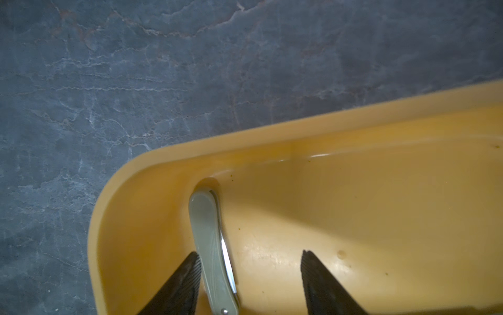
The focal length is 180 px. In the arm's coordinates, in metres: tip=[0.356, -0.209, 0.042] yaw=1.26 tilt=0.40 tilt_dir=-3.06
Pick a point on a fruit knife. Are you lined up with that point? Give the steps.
Fruit knife: at (206, 234)
Spot straight below the gripper: (257, 228)
Error right in the image ≈ -0.036 m
Error up in the image ≈ -0.004 m
Image right, in the arm's axes = (cos(yaw), sin(yaw)) = (cos(1.26), sin(1.26)) = (0.306, 0.952)
Image up, in the arm's axes = (-sin(yaw), cos(yaw)) = (-0.952, 0.306)
Move = error right * image right + error up * image up = -0.036 * (0.306, 0.952) + (-0.004) * (-0.952, 0.306) = (-0.007, -0.035) m
Goal = tip + move = (0.356, -0.209) + (-0.007, -0.035) = (0.349, -0.244) m
Distance to move = sqrt((-0.007)^2 + (-0.035)^2) = 0.036 m
Lined up (within 0.02 m)? 0.036 >= 0.02, so no
